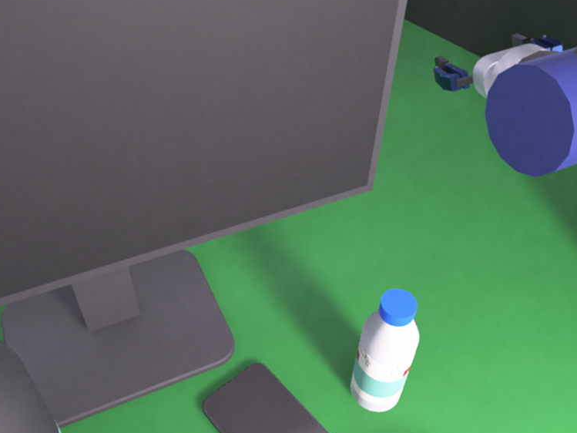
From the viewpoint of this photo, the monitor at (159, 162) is 49.2 cm away.
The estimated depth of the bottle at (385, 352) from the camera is 49.9 cm.
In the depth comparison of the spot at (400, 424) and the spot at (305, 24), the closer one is the spot at (305, 24).
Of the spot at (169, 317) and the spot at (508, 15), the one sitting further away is the spot at (508, 15).
